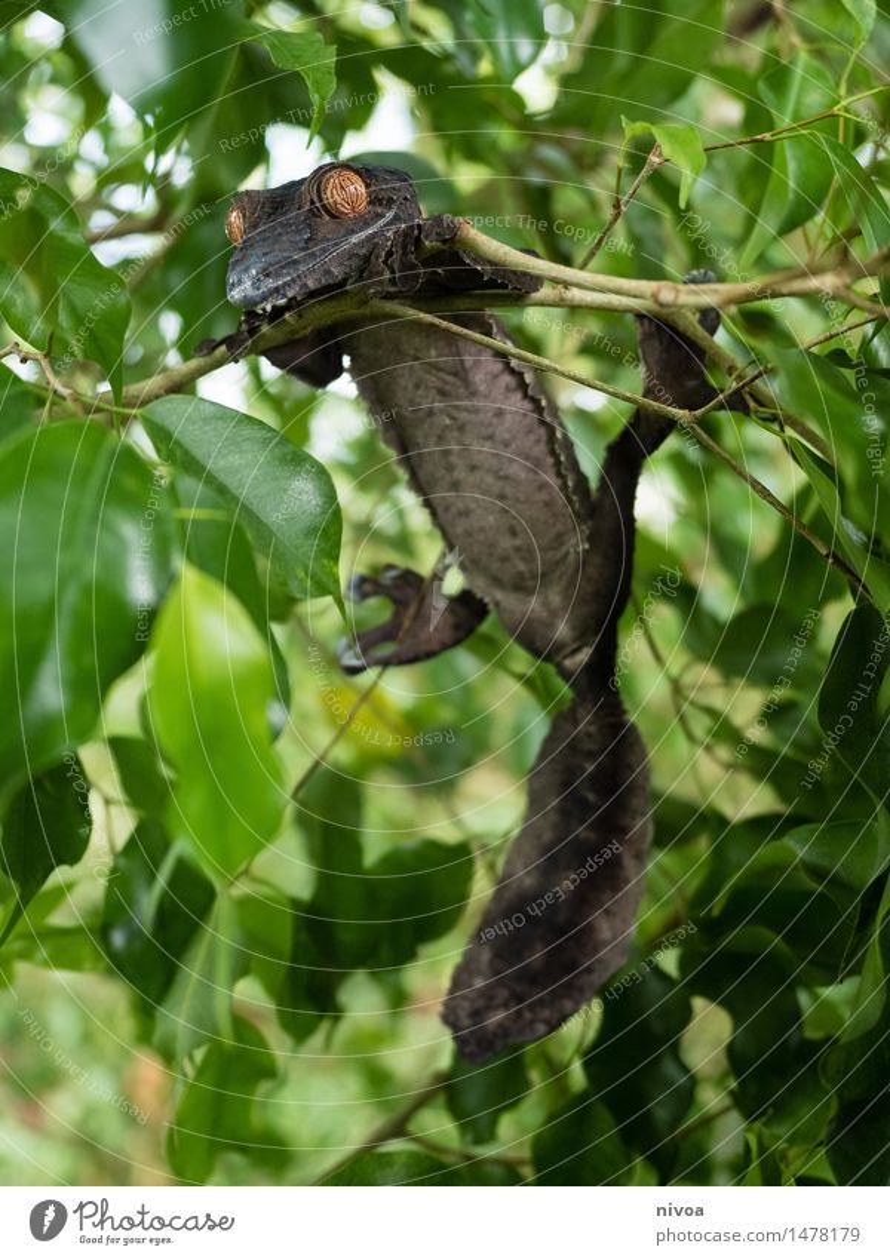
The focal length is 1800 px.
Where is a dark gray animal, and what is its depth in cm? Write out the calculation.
Position in the image: (502, 556)
Opposite edges: (383, 171), (605, 979)
Apparent size = sqrt((605 - 383)^2 + (979 - 171)^2) = 838 px
True size: about 21.5 cm
Depth = focal length * true size / apparent size = 1800 * 21.5 / 838 = 46.2 cm
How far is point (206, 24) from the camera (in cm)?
40.2
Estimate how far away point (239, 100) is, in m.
0.472
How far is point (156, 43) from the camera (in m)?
0.397
